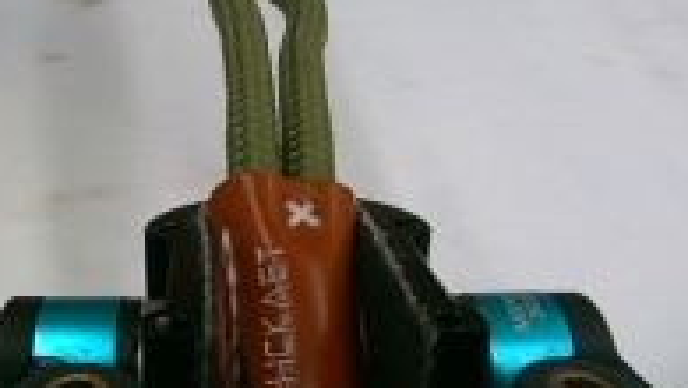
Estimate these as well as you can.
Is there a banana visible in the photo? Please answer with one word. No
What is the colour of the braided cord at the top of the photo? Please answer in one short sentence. The braided cord is olive green.
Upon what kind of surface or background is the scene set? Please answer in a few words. A plain, whitish surface.
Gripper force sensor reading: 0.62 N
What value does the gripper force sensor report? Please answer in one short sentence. The gripper force sensor reports 0.62 N.
In the actual world, point (209, 294) is how far from the keychain at (294, 329)? Round it. As the crow flies, point (209, 294) to the keychain at (294, 329) is 1 centimeter.
